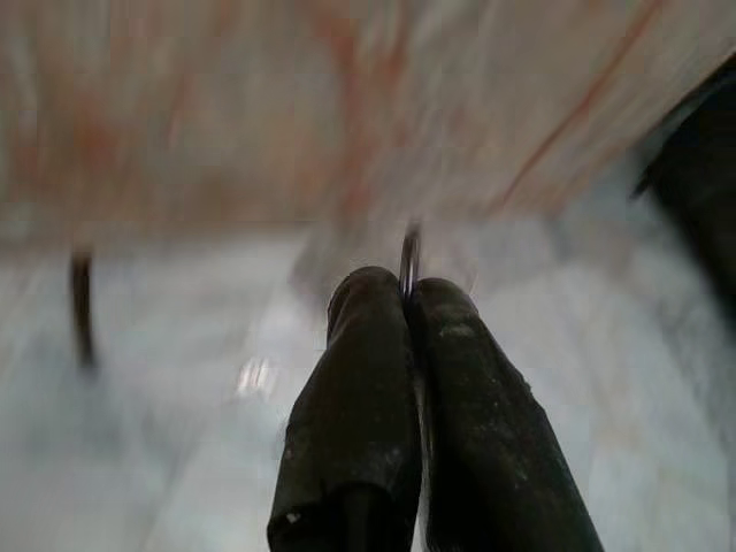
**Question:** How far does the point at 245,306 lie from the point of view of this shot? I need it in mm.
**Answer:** About 783 mm

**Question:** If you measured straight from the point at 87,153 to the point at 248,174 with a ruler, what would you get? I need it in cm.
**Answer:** About 12.6 cm

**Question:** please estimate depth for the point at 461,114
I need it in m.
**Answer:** About 0.418 m

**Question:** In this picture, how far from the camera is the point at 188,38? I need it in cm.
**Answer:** About 28.7 cm

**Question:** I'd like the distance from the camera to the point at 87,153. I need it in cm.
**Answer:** About 35.1 cm

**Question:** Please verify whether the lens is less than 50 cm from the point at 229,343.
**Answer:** No

